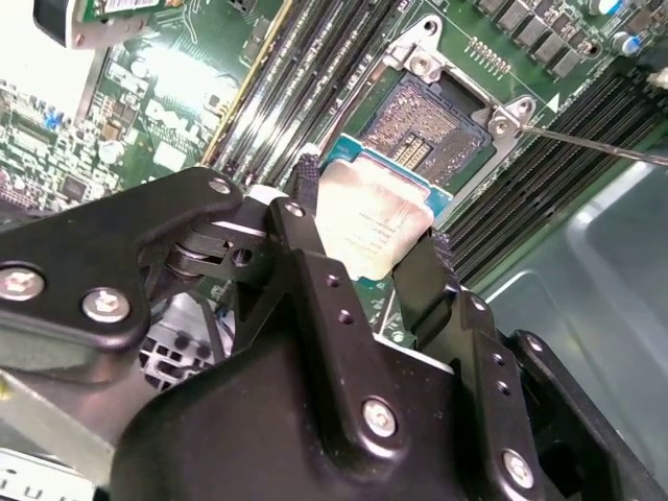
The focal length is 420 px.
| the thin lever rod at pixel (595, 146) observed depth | 145 millimetres. |
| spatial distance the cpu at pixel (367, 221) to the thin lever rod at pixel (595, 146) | 85 millimetres. |
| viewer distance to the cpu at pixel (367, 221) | 146 millimetres. |
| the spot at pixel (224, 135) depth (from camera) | 192 millimetres. |
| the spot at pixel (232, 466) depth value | 53 millimetres. |
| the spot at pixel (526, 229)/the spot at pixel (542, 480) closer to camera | The spot at pixel (542, 480). |
